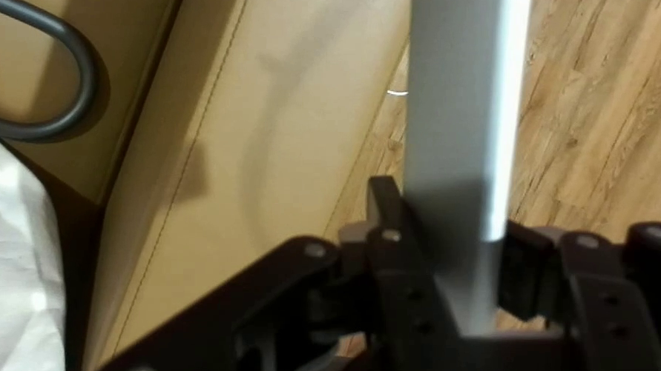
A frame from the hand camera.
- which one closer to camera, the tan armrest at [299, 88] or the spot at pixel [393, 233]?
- The spot at pixel [393, 233], I think.
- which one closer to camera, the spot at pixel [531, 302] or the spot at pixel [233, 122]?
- The spot at pixel [531, 302], I think.
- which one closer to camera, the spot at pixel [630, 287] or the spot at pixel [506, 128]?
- The spot at pixel [630, 287], I think.
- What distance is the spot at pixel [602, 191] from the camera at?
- About 137.9 centimeters from the camera.
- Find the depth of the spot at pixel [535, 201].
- It's roughly 132.5 centimeters from the lens.
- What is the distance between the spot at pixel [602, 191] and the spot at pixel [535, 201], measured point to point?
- My estimate is 19.3 centimeters.
